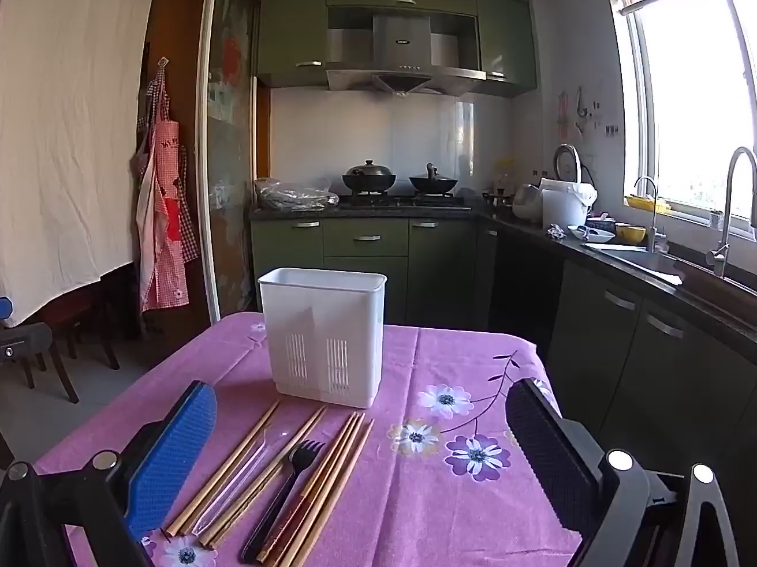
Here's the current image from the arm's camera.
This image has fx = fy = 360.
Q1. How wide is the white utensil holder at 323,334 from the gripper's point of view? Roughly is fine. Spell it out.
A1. Fourteen centimetres.

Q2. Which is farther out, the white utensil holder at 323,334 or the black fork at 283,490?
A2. The white utensil holder.

